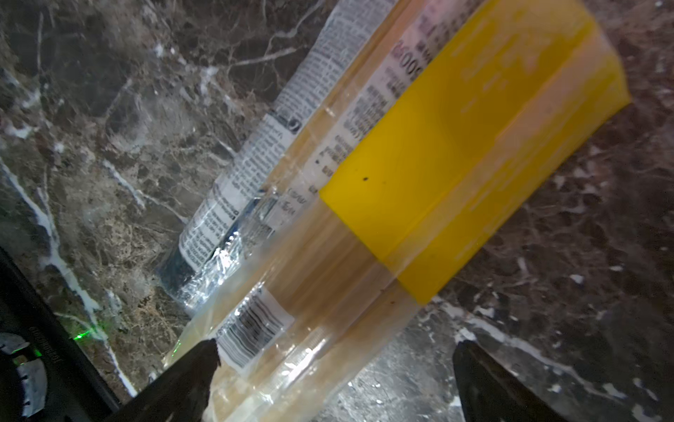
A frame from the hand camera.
[INFO] camera distance pixel 94,94 minus pixel 438,309: 34 millimeters
[INFO] pixel 127,353 camera depth: 172 millimeters
[INFO] pixel 204,384 depth from viewpoint: 87 millimeters
[INFO] pixel 576,43 vs pixel 224,52 closest: pixel 576,43
[INFO] point-to-point distance pixel 94,94–pixel 127,353: 180 millimeters
[INFO] depth of pixel 381,57: 113 millimeters
